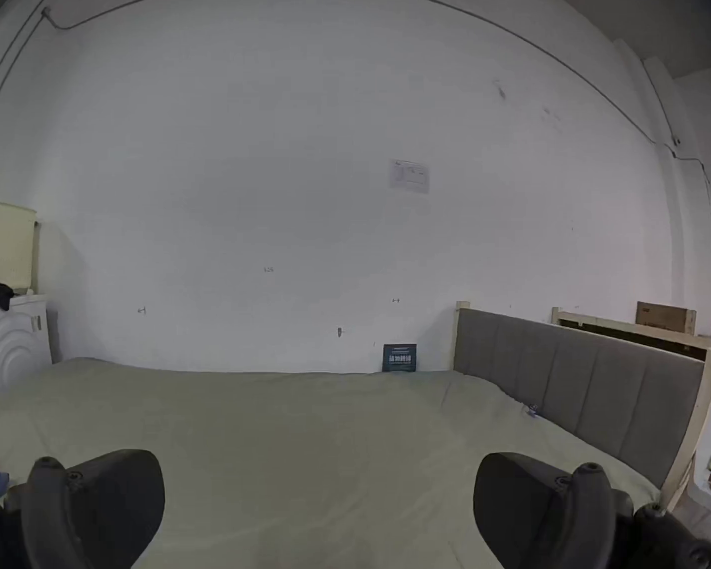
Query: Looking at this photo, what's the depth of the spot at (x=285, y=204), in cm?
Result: Roughly 126 centimeters.
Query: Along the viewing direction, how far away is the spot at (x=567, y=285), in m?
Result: The spot at (x=567, y=285) sits about 1.66 meters away.
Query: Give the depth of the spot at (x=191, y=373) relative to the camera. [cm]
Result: Roughly 104 centimeters.
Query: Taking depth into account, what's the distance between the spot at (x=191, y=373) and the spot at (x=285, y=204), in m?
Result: The distance is about 0.87 meters.
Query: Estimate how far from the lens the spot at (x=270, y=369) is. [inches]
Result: About 49 inches from the camera.
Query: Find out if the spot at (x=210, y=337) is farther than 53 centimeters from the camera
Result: yes
